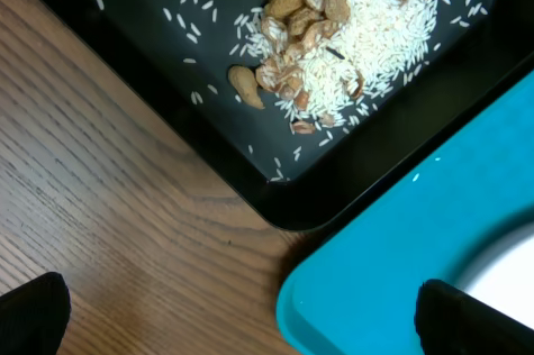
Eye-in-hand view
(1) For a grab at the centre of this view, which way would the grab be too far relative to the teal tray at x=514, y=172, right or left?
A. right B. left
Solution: B
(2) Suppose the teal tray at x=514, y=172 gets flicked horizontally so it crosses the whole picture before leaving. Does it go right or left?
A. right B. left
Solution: B
